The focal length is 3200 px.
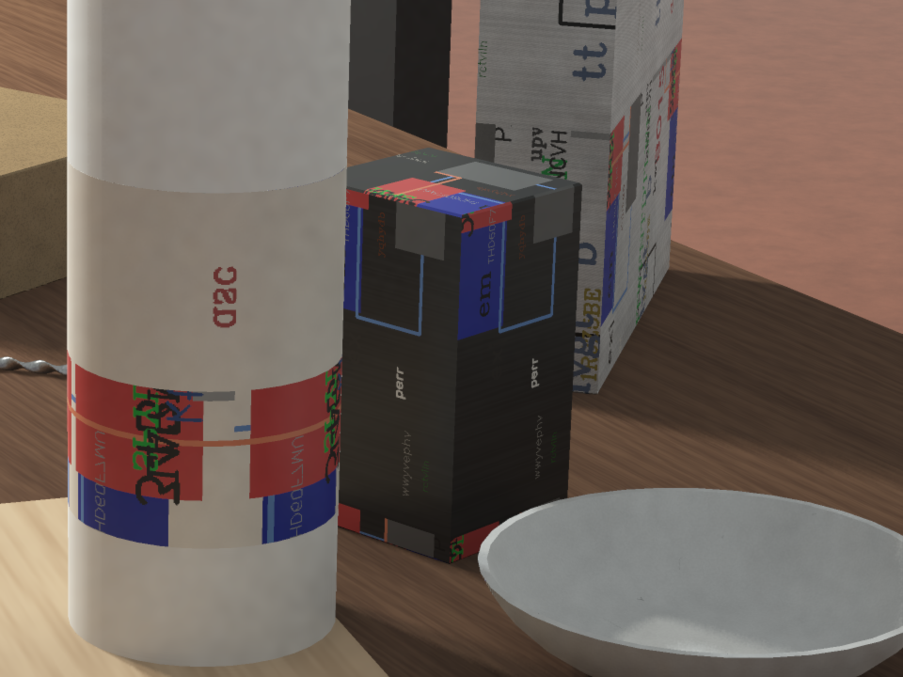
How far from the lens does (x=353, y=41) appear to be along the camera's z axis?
6.413ft

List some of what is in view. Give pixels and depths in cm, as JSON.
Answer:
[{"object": "bowl", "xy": [700, 584], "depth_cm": 108.2}]

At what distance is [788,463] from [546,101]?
0.174 metres

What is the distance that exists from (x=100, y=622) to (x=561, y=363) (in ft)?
0.677

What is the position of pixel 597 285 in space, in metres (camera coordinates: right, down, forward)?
(0.059, -0.021, 1.287)

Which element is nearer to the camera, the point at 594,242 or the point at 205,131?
the point at 205,131

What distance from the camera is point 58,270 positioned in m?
1.431

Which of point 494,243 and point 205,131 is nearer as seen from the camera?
point 205,131

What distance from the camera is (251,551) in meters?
1.008

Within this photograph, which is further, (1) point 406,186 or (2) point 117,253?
(1) point 406,186

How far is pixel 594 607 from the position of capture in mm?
1063

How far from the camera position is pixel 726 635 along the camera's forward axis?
105.0cm

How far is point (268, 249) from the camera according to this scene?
981 millimetres

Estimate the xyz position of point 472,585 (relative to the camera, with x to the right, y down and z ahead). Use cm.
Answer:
(0.7, 8.4, 109.6)

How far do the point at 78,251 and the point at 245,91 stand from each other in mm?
80

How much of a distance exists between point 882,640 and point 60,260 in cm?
56.3

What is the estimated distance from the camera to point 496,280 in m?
1.098

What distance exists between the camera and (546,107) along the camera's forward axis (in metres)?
1.271
